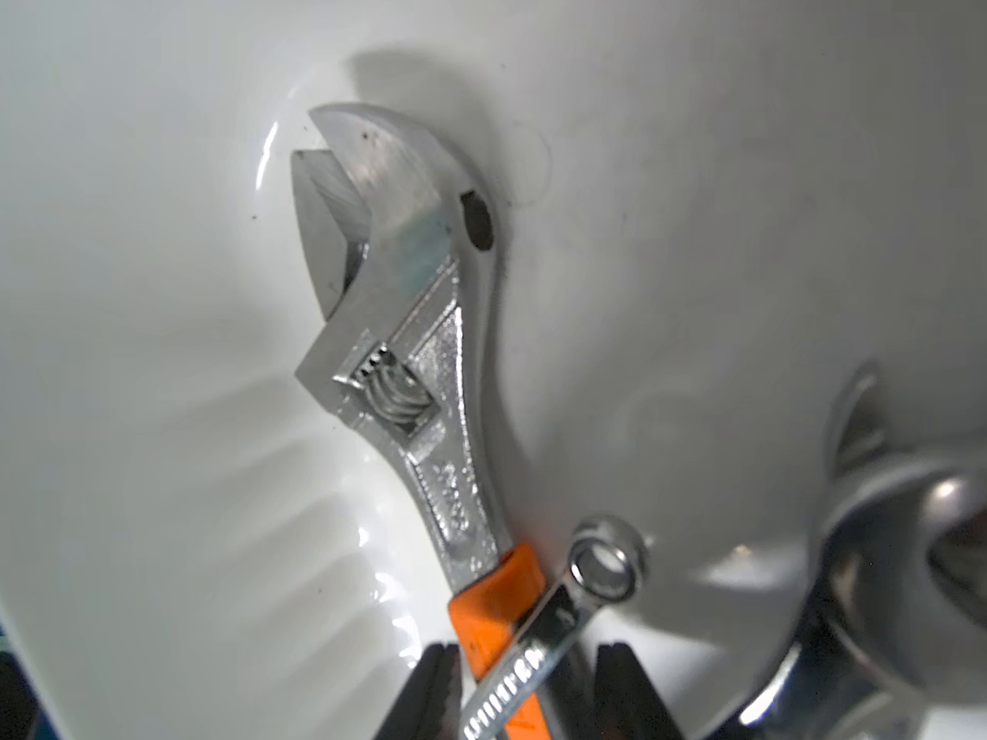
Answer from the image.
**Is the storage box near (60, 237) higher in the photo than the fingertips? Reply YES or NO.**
YES

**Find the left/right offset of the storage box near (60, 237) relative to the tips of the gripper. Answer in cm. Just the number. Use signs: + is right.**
-7.5

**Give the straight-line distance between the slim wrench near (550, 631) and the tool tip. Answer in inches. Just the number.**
0.5

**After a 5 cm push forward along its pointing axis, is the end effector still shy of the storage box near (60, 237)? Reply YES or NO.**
NO

